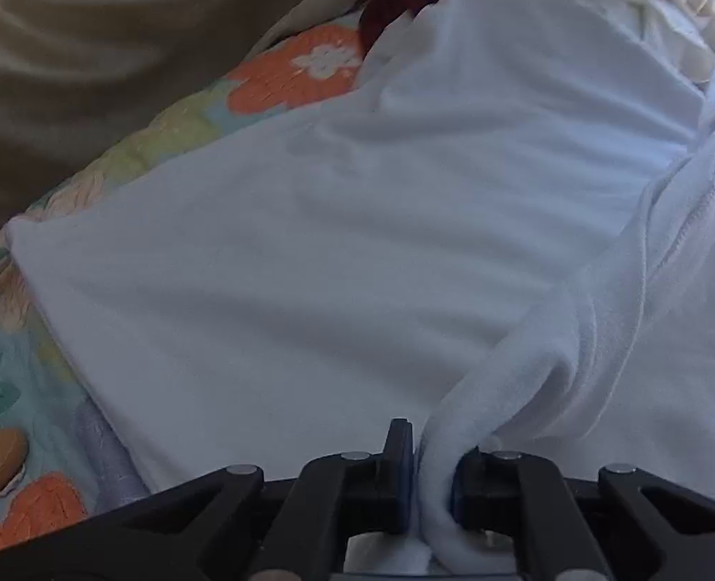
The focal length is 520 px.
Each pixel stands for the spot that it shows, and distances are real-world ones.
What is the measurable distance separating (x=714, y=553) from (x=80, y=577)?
88 millimetres

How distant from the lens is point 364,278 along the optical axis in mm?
276

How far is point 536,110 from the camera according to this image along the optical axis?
1.182 ft

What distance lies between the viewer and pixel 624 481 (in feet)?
0.270

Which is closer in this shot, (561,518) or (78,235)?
(561,518)

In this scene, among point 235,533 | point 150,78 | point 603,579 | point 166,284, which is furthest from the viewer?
point 150,78

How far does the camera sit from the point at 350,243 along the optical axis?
29.6cm

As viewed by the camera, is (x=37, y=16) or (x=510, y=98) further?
(x=37, y=16)

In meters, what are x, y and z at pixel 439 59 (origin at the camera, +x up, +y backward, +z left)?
(0.174, -0.364, -0.057)

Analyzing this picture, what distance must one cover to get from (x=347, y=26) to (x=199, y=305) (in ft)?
1.155

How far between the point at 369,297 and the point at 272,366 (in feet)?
0.199

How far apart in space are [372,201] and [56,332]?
19.9 centimetres

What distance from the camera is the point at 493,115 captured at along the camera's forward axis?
35.9 cm

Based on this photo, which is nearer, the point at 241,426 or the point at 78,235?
the point at 241,426

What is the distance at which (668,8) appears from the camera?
35.7cm

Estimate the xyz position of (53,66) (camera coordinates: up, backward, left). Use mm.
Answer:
(241, -460, 336)

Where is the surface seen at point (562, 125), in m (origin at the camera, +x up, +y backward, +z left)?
(0.123, -0.350, -0.147)

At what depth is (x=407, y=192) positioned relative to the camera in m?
0.322

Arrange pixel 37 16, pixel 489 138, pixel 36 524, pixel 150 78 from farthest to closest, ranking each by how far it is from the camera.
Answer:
pixel 150 78 → pixel 37 16 → pixel 489 138 → pixel 36 524

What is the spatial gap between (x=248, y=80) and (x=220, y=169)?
0.130m

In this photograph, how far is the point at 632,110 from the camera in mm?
342

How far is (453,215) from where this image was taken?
0.305 meters

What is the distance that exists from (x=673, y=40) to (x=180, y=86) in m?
0.523
